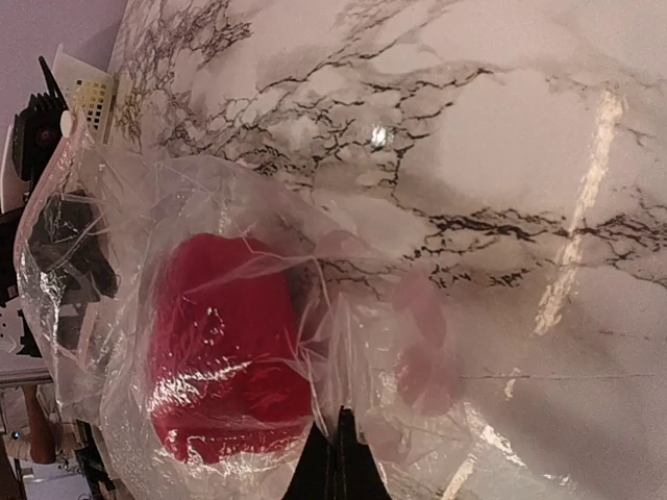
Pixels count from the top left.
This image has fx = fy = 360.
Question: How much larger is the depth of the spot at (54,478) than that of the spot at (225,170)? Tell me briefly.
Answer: Around 218.5 cm, I think.

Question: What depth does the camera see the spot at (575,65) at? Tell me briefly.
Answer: Roughly 7.6 cm.

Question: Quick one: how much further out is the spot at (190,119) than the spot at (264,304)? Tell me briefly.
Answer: Approximately 11.6 cm.

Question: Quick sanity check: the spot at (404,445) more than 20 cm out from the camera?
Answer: No

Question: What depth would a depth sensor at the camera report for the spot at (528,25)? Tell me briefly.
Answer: 8.4 cm from the camera.

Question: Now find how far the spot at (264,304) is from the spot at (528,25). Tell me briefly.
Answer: roughly 12.8 cm

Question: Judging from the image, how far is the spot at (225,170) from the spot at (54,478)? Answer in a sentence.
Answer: It's about 420.6 cm.

